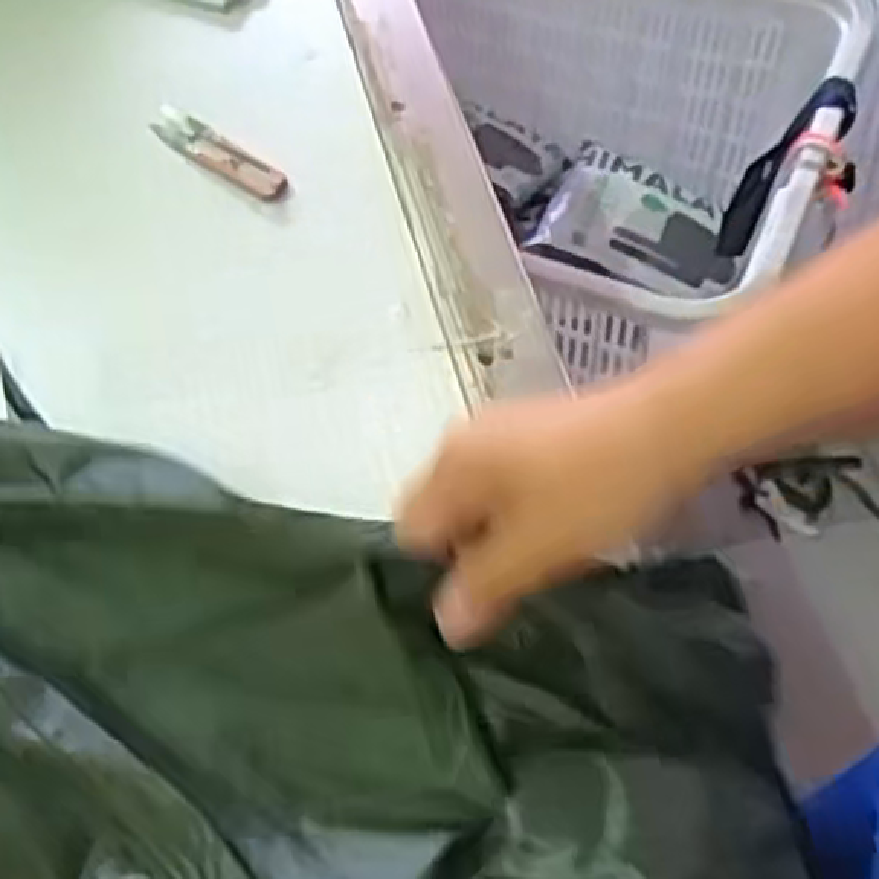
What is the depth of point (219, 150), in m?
0.661
